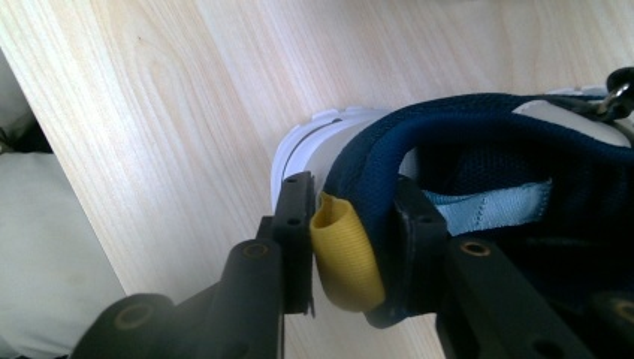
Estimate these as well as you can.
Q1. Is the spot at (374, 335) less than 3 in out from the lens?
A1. no

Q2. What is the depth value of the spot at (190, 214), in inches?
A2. That's 7.2 in.

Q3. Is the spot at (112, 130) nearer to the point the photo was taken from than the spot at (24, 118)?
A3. yes

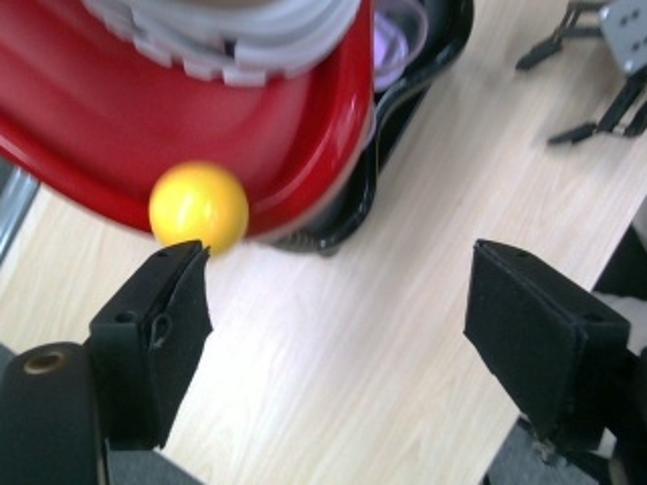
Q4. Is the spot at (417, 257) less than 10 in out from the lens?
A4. no

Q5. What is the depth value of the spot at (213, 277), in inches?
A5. That's 19.1 in.

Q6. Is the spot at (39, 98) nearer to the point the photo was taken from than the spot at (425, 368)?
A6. yes

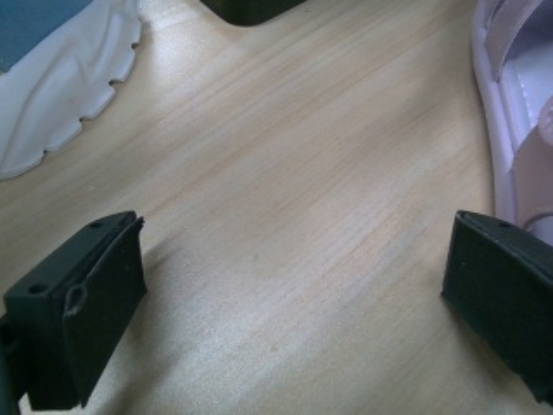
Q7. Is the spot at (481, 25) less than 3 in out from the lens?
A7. no

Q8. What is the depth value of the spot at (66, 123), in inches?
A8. That's 4.6 in.

